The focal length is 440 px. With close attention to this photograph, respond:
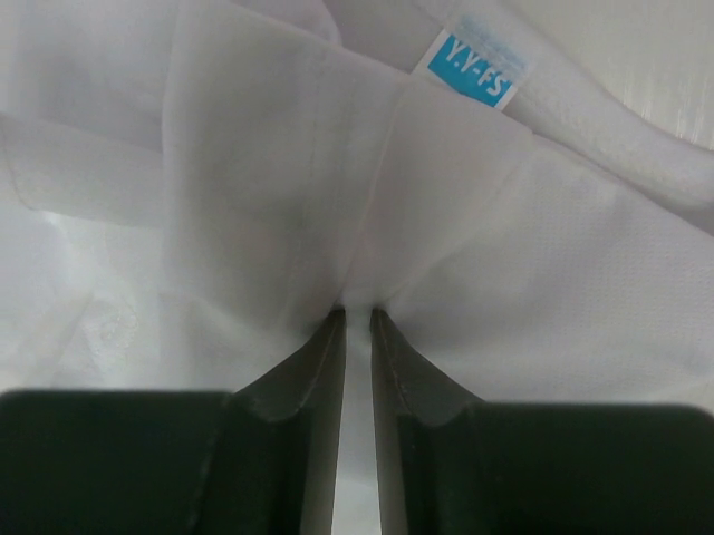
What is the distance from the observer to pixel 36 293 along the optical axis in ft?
0.531

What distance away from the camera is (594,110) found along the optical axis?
11.7cm

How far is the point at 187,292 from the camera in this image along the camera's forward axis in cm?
15.0

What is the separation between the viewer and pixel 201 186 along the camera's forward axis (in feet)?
0.442

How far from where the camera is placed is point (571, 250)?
0.128m

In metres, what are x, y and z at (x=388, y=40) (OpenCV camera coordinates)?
(0.008, -0.062, 0.116)

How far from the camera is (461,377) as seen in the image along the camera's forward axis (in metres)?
0.151

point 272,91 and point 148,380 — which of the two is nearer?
point 272,91

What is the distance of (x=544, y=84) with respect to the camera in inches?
4.58

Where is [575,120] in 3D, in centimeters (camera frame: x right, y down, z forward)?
(6.0, -4.2, 11.9)

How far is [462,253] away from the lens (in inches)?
5.31

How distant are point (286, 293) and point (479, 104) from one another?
0.083m

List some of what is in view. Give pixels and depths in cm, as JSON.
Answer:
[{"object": "ribbed collar", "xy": [602, 124], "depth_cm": 11.8}, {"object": "small blue label", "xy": [474, 69], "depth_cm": 11.7}]

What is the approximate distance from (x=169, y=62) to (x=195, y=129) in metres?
0.019

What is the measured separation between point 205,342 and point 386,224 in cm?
8.1

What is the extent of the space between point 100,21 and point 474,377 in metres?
0.157

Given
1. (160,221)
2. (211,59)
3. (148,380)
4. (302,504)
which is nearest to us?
(302,504)

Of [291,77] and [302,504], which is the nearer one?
[302,504]
